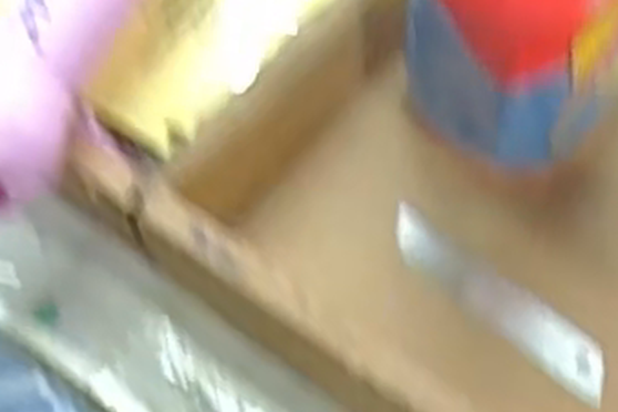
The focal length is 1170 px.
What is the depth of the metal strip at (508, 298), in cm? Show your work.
Endpoints: (395, 218), (603, 384)
Physical span ~ 9.9 cm
Apparent span = sqrt((603 - 395)**2 + (384 - 218)**2) = 266 px
Depth = focal length * physical span / apparent span = 1170 * 9.9 / 266 = 43.5 cm
